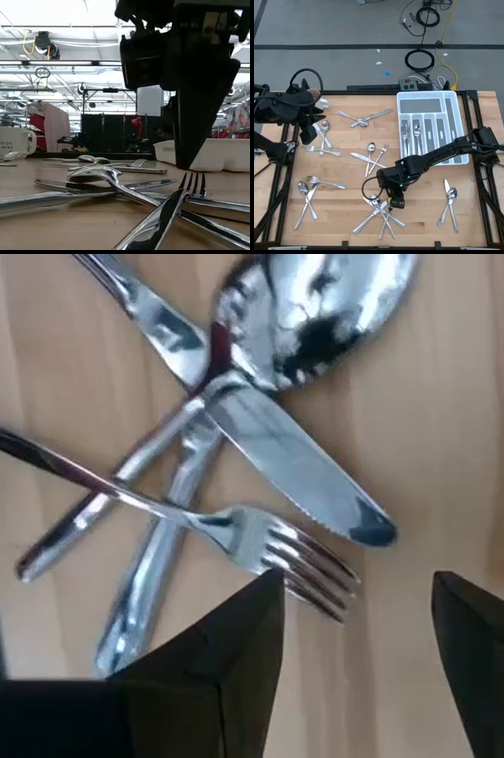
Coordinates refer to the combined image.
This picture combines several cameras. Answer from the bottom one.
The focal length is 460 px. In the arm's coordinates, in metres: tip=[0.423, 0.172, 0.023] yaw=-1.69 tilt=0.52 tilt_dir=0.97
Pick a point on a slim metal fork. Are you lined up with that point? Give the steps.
Slim metal fork: at (205, 520)
Going straight down, the gripper lands at: (390, 566)
Gap right in the image ≈ -0.064 m
Gap up in the image ≈ 0.008 m
Image right, in the arm's axes = (cos(yaw), sin(yaw)) = (cos(-1.69), sin(-1.69)) = (-0.119, -0.993)
Image up, in the arm's axes = (-sin(yaw), cos(yaw)) = (0.993, -0.119)
Move = gap right × image right + gap up × image up = -0.064 × (-0.119, -0.993) + 0.008 × (0.993, -0.119) = (0.016, 0.063) m
Goal = tip + move = (0.423, 0.172) + (0.016, 0.063) = (0.439, 0.235) m
Distance to move = √(0.016² + 0.063²) = 0.065 m
Lined up (within 0.02 m)? 0.065 ≥ 0.02, so no
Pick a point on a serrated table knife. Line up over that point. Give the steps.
Serrated table knife: at (290, 450)
Going straight down, the gripper lands at: (390, 566)
Gap right in the image ≈ -0.029 m
Gap up in the image ≈ 0.032 m
Image right, in the arm's axes = (cos(yaw), sin(yaw)) = (cos(-1.69), sin(-1.69)) = (-0.119, -0.993)
Image up, in the arm's axes = (-sin(yaw), cos(yaw)) = (0.993, -0.119)
Move = gap right × image right + gap up × image up = -0.029 × (-0.119, -0.993) + 0.032 × (0.993, -0.119) = (0.035, 0.025) m
Goal = tip + move = (0.423, 0.172) + (0.035, 0.025) = (0.458, 0.197) m
Distance to move = √(0.035² + 0.025²) = 0.043 m
Lined up already (within 0.02 m)? 0.043 ≥ 0.02, so no
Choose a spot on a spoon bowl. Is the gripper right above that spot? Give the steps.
Spoon bowl: at (317, 310)
Going straight down, the gripper lands at: (390, 566)
Gap right in the image ≈ -0.019 m
Gap up in the image ≈ 0.069 m
Image right, in the arm's axes = (cos(yaw), sin(yaw)) = (cos(-1.69), sin(-1.69)) = (-0.119, -0.993)
Image up, in the arm's axes = (-sin(yaw), cos(yaw)) = (0.993, -0.119)
Move = gap right × image right + gap up × image up = -0.019 × (-0.119, -0.993) + 0.069 × (0.993, -0.119) = (0.071, 0.011) m
Goal = tip + move = (0.423, 0.172) + (0.071, 0.011) = (0.494, 0.183) m
Distance to move = √(0.071² + 0.011²) = 0.072 m
Lined up (within 0.02 m)? 0.072 ≥ 0.02, so no
